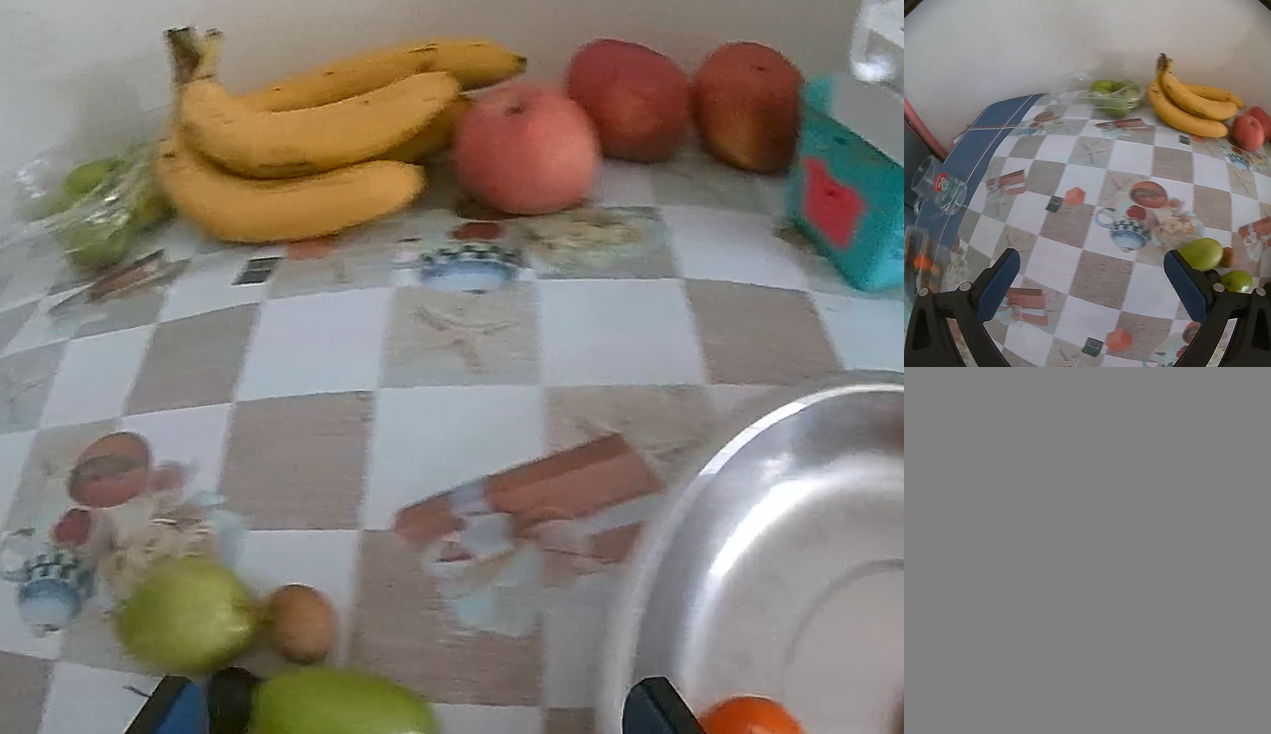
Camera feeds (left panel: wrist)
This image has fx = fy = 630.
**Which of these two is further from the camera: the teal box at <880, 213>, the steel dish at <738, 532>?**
the teal box

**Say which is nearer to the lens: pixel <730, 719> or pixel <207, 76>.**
pixel <730, 719>

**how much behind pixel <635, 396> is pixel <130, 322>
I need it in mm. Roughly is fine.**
86 mm

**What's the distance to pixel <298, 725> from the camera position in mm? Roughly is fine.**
146 mm

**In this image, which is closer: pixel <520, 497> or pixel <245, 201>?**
pixel <520, 497>

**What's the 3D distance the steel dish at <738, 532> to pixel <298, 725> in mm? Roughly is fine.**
152 mm

